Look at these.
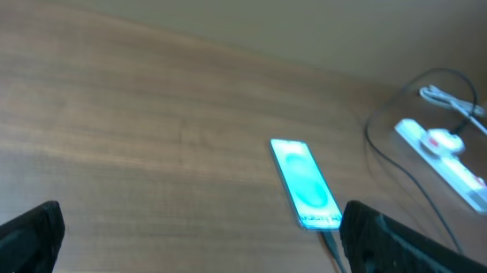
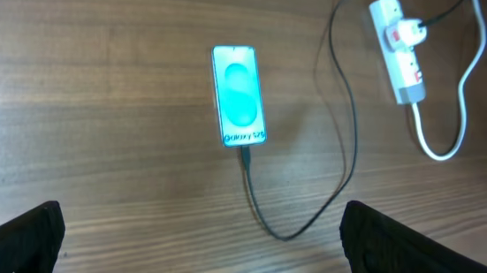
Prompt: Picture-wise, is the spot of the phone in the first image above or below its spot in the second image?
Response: Below.

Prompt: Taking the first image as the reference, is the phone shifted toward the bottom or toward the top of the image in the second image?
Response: Toward the top.

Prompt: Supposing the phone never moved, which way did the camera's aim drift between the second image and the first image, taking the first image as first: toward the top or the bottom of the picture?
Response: The bottom.

